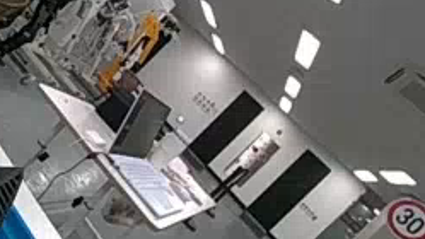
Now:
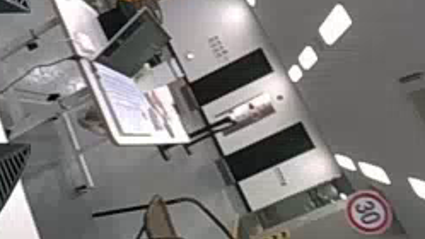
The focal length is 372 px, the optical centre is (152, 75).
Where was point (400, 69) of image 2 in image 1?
[382, 71]
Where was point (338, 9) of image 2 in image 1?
[305, 34]
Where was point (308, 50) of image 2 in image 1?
[290, 79]
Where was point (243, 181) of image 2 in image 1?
[274, 229]
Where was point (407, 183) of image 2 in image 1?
out of view
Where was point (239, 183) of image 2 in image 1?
[271, 232]
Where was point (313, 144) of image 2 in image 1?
[328, 167]
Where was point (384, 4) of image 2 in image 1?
[346, 19]
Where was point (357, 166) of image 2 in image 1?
[379, 176]
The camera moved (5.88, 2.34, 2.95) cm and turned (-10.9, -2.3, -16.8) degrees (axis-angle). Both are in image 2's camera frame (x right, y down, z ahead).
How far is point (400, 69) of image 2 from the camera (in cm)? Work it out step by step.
In image 1: (382, 71)
Lens distortion: small
With the camera's turn undone = (382, 71) rotated by (10.9, 2.3, 16.8) degrees = (405, 71)
Disparity in x = 405 - 400 = 5 px, too small to triangulate
Depth by eye ≈ 384.3 cm
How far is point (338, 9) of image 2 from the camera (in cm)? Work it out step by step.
In image 1: (305, 34)
Lens distortion: small
With the camera's turn undone = (305, 34) rotated by (10.9, 2.3, 16.8) degrees = (343, 11)
Disparity in x = 343 - 338 = 5 px, too small to triangulate
Depth by eye ≈ 453.1 cm
